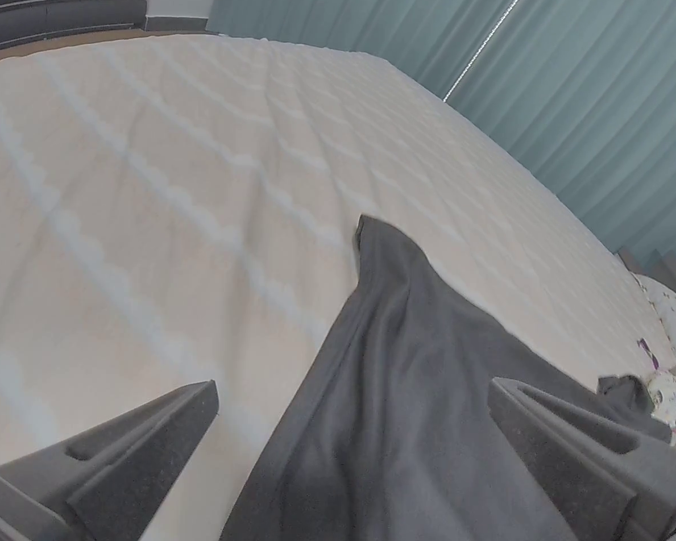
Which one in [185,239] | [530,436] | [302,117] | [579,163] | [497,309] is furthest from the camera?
[579,163]

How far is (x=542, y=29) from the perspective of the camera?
2.924 feet

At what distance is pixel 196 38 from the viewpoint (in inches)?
15.23

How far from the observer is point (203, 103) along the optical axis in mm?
288

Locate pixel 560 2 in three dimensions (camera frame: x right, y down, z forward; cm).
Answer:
(98.6, -116.5, 77.5)

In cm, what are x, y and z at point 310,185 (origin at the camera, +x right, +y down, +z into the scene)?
(-2.7, -8.3, 28.1)

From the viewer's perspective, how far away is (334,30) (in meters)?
1.329

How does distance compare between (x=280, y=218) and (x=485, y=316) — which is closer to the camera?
(x=280, y=218)

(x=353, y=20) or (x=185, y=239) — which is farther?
(x=353, y=20)

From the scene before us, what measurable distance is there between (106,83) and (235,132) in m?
0.161

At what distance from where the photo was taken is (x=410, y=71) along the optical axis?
50.88 inches

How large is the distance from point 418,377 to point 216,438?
5.03 inches

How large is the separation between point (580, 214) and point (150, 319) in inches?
73.36

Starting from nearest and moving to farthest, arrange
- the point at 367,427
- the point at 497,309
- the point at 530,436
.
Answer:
1. the point at 530,436
2. the point at 367,427
3. the point at 497,309

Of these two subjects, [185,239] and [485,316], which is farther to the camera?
[485,316]

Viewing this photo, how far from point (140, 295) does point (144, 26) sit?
2.107 m

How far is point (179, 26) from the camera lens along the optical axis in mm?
1442

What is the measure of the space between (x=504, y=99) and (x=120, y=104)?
1540 mm

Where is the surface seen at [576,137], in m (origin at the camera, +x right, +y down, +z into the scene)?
(1.169, -0.628, 1.099)

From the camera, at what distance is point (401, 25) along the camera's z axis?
1171 mm

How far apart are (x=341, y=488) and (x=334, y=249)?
17.0 centimetres

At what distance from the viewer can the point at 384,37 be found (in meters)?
1.246

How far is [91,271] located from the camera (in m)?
0.143
